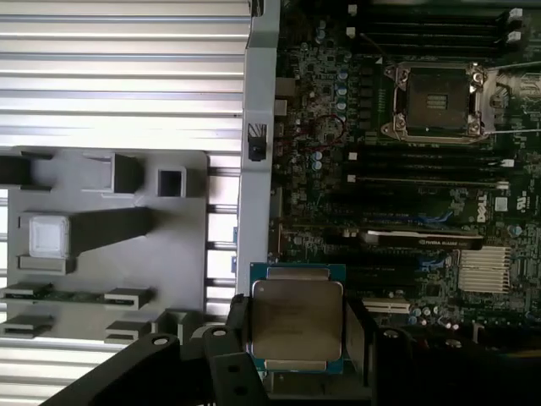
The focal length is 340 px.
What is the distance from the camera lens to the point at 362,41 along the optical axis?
31.8 centimetres

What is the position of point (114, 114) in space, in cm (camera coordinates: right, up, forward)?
(-16.8, 9.9, 35.7)

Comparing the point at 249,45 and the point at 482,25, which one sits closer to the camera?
the point at 249,45

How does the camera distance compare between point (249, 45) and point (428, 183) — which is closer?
point (249, 45)

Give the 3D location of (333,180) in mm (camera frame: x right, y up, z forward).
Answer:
(61, 26, 327)

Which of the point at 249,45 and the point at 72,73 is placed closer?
the point at 249,45

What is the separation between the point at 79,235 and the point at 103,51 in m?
0.231

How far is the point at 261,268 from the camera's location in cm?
16.1

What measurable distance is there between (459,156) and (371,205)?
3.77 inches

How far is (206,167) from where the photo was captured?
1.151 ft

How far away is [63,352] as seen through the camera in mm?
374

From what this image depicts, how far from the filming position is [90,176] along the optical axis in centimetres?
35.4

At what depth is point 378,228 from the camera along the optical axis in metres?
0.263

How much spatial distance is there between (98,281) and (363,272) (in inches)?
10.99

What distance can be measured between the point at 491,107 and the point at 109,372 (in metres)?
0.360

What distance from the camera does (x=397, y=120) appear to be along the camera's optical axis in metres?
0.319

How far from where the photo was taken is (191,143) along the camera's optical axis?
0.353 metres

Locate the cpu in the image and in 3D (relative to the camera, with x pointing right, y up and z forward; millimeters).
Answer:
[296,315], at (12, -51, 157)
